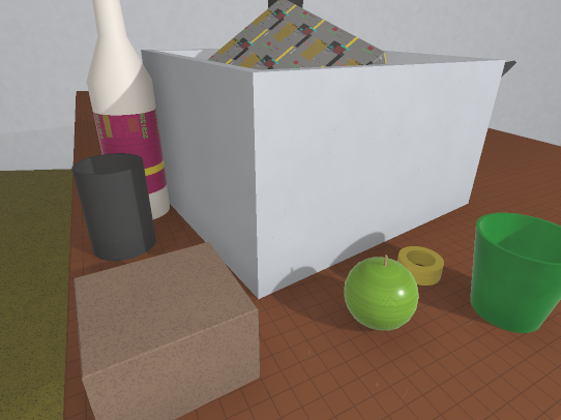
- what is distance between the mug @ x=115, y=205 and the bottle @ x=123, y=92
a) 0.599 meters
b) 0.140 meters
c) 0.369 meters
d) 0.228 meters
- b) 0.140 meters
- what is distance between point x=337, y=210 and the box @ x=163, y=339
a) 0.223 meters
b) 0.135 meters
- a) 0.223 meters
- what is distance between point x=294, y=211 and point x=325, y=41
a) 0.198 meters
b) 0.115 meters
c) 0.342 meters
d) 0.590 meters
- a) 0.198 meters
